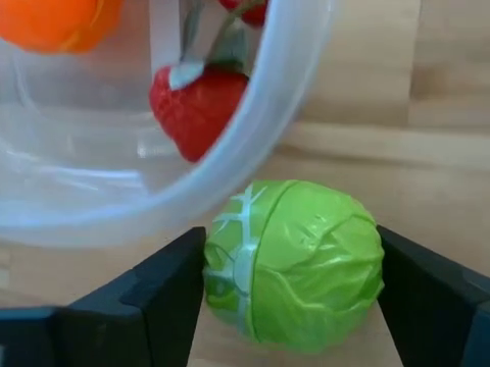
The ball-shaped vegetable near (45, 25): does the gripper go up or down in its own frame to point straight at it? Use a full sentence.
For pointing at the ball-shaped vegetable near (45, 25), the required vertical shift in the gripper's frame is up.
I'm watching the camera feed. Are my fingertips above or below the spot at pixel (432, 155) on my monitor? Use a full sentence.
The fingertips appear below the spot at pixel (432, 155) in the photo.
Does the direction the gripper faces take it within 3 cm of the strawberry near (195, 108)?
nope
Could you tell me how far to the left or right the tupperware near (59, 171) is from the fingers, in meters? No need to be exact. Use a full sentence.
To line the gripper up with the tupperware near (59, 171), it needs to move 0.10 m left.
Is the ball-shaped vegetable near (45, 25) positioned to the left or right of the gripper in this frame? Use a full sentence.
Compared with the jaws, the ball-shaped vegetable near (45, 25) is off to the left.
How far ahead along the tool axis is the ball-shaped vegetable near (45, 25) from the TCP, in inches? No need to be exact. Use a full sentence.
Along the gripper's pointing direction, the ball-shaped vegetable near (45, 25) lies ahead of the fingertips by 1 in.
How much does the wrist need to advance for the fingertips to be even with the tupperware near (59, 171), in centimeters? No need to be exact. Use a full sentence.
The remaining forward travel before the fingers are even with the tupperware near (59, 171) is 4 cm.
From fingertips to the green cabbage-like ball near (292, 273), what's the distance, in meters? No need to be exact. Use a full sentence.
The distance separating the green cabbage-like ball near (292, 273) from the fingertips is 0.03 m.
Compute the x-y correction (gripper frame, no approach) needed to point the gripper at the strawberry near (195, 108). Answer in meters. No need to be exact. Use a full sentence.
The alignment correction needed for the strawberry near (195, 108) in gripper coordinates is 0.03 m left and 0.04 m up.
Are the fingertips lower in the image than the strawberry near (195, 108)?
Yep.
